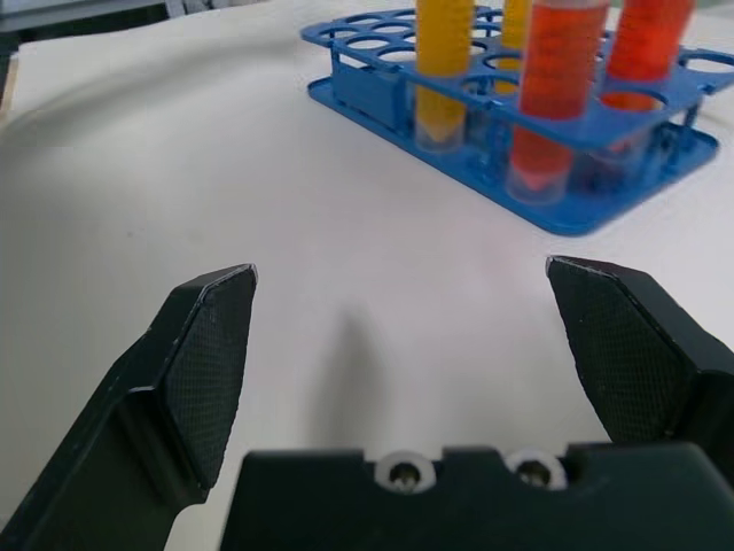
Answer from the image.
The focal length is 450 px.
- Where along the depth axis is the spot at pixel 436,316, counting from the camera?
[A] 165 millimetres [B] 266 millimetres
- [A]
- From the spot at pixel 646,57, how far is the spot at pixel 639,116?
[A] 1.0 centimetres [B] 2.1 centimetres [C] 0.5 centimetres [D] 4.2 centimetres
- [D]
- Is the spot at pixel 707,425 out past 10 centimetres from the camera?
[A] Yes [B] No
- [B]
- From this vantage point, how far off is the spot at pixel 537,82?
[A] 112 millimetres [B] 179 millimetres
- [B]
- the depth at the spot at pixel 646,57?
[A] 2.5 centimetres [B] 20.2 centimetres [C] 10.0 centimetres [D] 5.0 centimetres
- [B]
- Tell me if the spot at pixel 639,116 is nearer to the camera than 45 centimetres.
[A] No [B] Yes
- [B]
